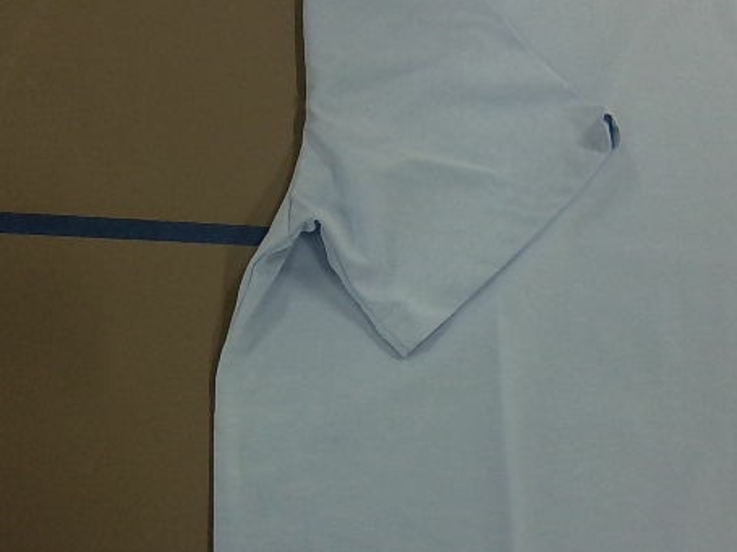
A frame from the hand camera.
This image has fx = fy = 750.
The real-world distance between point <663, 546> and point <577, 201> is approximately 18 cm.
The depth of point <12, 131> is 34 cm.
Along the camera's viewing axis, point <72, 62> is 36 cm out.
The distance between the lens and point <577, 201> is 42 cm.
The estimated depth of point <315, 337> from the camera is 36 cm.
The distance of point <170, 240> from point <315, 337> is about 8 cm.
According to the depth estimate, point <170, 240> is 35 cm from the camera.
